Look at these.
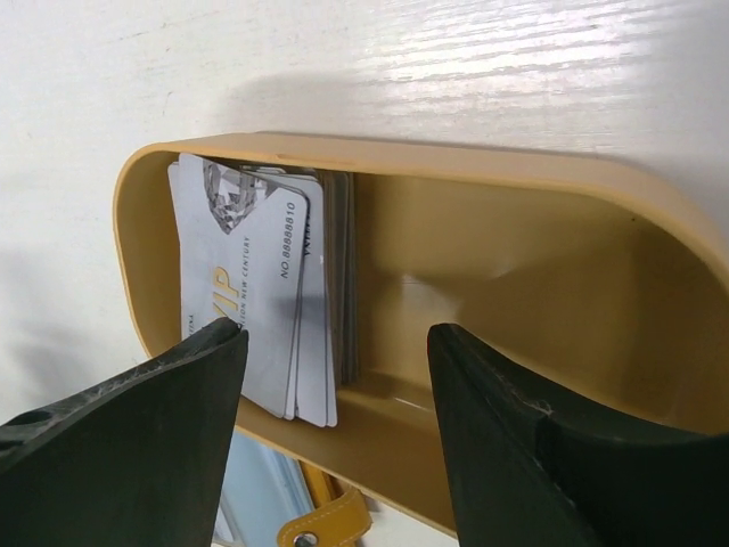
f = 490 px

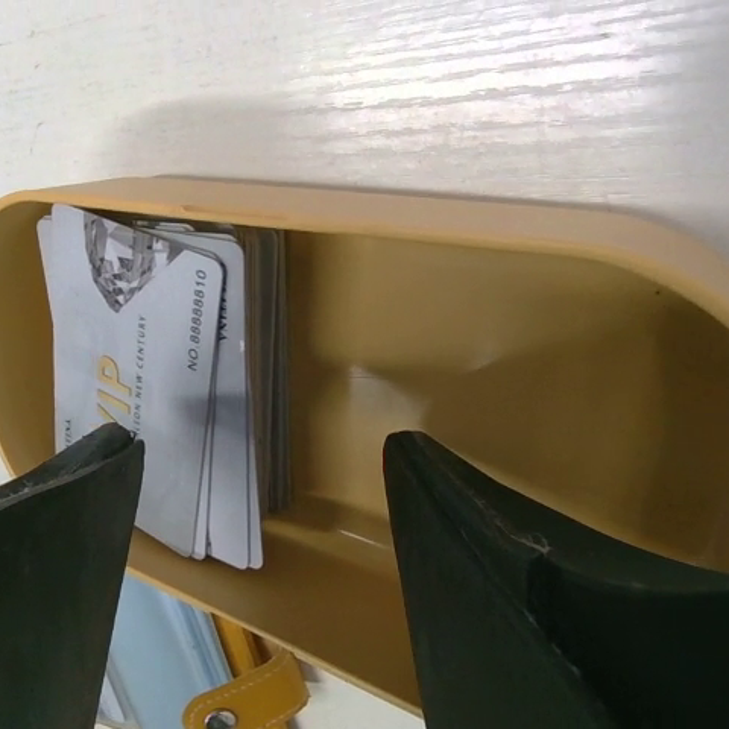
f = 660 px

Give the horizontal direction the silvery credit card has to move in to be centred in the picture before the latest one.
right
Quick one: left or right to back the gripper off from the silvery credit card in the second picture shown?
right
